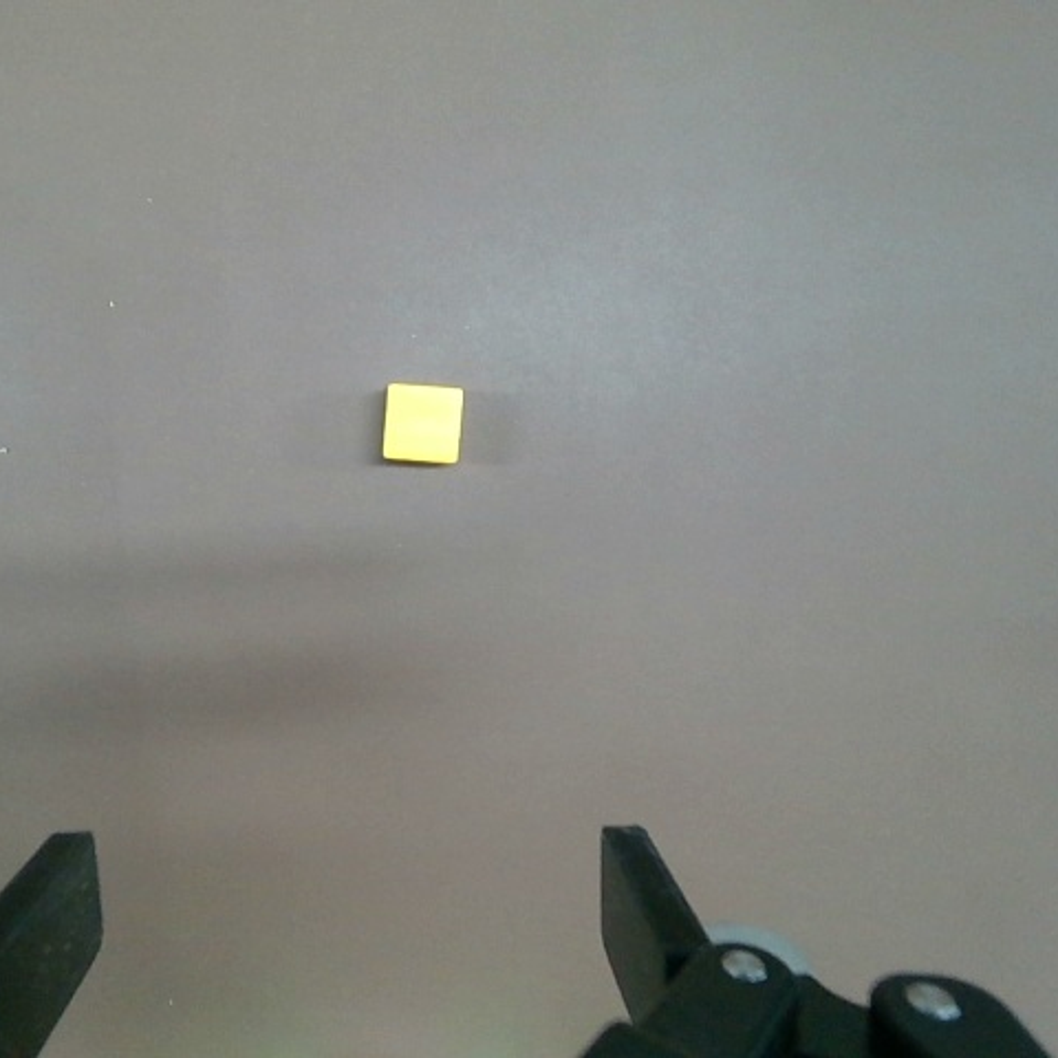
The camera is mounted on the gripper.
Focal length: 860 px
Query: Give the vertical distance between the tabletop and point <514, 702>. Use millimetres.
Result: Relative to the tabletop, the height of point <514, 702> is 0 millimeters.
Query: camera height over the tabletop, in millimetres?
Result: The camera is 617 millimeters above the tabletop.
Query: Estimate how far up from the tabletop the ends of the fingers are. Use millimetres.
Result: To bring its tips level with the tabletop, the hand must descend 462 millimeters.
